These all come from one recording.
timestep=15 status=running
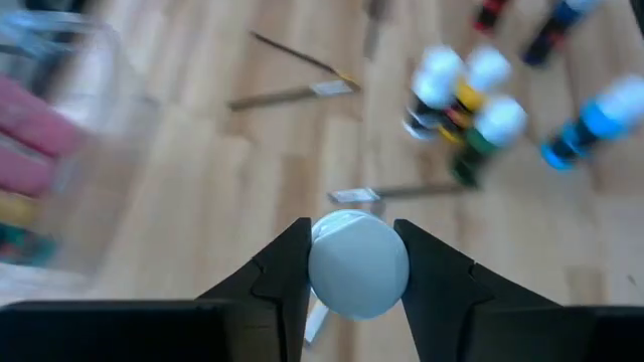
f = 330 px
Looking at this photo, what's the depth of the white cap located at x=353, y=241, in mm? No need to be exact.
From the lens, the white cap located at x=353, y=241 is about 86 mm away.
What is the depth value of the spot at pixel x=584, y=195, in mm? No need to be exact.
The distance between the lens and the spot at pixel x=584, y=195 is 313 mm.
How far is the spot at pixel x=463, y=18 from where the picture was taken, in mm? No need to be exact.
In camera coordinates, the spot at pixel x=463, y=18 has a depth of 412 mm.
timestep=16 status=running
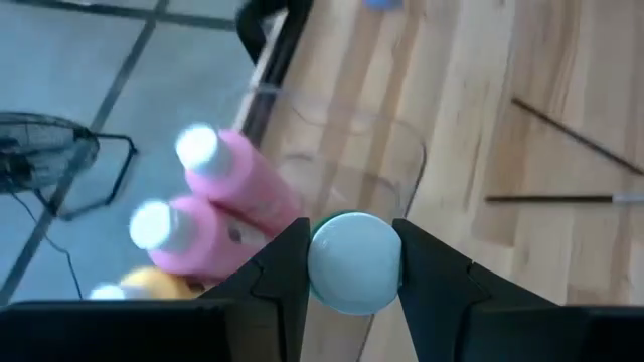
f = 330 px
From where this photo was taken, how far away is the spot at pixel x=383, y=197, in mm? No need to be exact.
From the look of it, the spot at pixel x=383, y=197 is 329 mm from the camera.
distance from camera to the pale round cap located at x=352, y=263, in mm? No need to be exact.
The pale round cap located at x=352, y=263 is at a depth of 89 mm.
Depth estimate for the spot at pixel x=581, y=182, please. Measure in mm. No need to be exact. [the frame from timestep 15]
The distance between the lens and the spot at pixel x=581, y=182 is 319 mm.
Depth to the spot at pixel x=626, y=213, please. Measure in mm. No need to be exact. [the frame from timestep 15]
The distance between the lens and the spot at pixel x=626, y=213 is 304 mm.
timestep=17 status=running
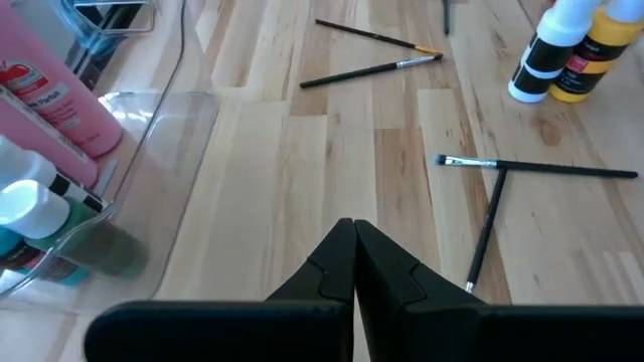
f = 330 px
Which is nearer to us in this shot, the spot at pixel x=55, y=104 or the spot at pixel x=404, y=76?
When the spot at pixel x=55, y=104 and the spot at pixel x=404, y=76 are compared by distance to the camera, the closer is the spot at pixel x=55, y=104.
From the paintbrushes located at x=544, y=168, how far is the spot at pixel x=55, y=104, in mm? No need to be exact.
In the real scene, the paintbrushes located at x=544, y=168 and the spot at pixel x=55, y=104 are separated by 402 mm, point to point.
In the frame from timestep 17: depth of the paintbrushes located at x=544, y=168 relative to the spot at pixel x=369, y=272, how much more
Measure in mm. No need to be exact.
Relative to the spot at pixel x=369, y=272, the paintbrushes located at x=544, y=168 are further back by 185 mm.
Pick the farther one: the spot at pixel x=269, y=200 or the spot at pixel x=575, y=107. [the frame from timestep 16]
Out of the spot at pixel x=269, y=200 and the spot at pixel x=575, y=107, the one further from the camera is the spot at pixel x=575, y=107.
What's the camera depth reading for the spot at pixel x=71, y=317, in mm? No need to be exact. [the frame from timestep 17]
The depth at the spot at pixel x=71, y=317 is 240 mm.
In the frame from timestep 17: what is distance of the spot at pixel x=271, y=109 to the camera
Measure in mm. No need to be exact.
From the lens, the spot at pixel x=271, y=109 is about 332 mm away.
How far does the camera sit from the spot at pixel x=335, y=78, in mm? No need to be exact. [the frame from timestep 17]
The spot at pixel x=335, y=78 has a depth from the camera of 342 mm.
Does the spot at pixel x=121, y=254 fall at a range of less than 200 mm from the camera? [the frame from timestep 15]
no
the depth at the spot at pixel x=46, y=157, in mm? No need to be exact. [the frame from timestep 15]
Looking through the camera, the spot at pixel x=46, y=157 is about 360 mm away.
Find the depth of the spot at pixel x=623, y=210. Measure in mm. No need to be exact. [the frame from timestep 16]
Looking through the camera, the spot at pixel x=623, y=210 is about 284 mm away.
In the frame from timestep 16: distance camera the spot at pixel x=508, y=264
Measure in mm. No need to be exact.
The depth of the spot at pixel x=508, y=264 is 288 mm.
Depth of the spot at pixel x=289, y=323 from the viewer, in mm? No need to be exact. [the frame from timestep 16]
The spot at pixel x=289, y=323 has a depth from the camera of 70 mm.
